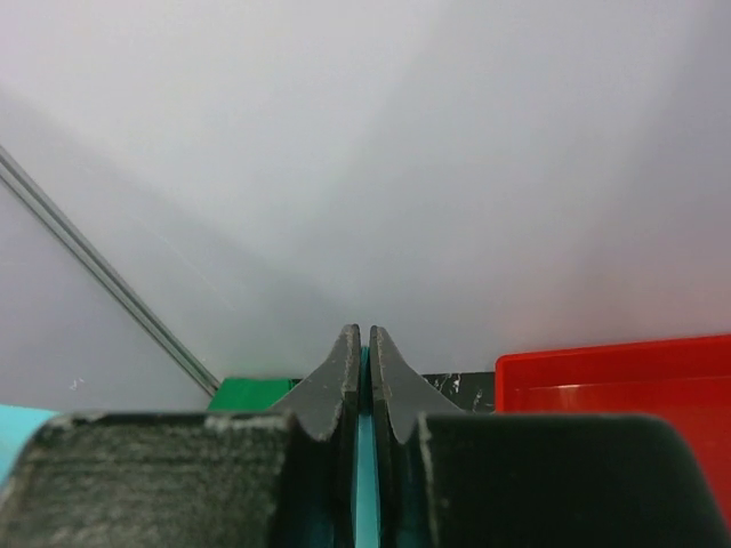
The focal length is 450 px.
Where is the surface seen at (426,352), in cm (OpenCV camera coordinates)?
(10.7, 13.9, 85.0)

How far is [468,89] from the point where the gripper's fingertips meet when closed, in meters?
0.446

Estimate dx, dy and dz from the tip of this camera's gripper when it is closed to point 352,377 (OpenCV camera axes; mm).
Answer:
(-2, 3, -49)

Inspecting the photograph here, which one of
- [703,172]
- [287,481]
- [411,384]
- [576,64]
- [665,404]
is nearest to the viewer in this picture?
[287,481]

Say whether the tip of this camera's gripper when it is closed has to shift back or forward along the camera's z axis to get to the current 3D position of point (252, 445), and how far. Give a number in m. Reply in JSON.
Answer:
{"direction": "back", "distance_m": 0.116}

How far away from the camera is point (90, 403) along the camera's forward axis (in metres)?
0.860

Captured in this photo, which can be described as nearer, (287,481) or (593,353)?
(287,481)

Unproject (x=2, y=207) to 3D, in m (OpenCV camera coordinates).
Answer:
(-0.638, -0.125, 0.768)

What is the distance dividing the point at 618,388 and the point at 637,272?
21.4 centimetres

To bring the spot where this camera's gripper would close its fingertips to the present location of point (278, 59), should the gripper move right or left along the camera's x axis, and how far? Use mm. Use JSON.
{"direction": "left", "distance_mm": 109}

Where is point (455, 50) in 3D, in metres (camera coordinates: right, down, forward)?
(0.093, -0.249, 0.485)

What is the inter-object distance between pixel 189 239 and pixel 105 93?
10.14 inches

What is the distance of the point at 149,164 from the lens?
0.692m

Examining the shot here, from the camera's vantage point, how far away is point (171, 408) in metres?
1.023

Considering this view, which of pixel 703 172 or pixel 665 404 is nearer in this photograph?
pixel 703 172

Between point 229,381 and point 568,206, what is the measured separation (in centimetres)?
85.1

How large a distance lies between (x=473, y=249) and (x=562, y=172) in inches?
6.48

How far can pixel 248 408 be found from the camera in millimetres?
988

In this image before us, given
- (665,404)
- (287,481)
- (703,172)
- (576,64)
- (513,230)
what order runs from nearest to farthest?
(287,481) → (576,64) → (703,172) → (513,230) → (665,404)

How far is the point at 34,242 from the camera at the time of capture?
80.8 centimetres

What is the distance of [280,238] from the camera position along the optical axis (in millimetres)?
734

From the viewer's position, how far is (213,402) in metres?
1.049

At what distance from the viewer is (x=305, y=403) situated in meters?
0.084

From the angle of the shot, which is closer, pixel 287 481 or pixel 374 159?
pixel 287 481

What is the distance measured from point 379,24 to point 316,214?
0.282m

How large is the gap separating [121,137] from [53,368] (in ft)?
1.477

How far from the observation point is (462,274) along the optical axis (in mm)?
700
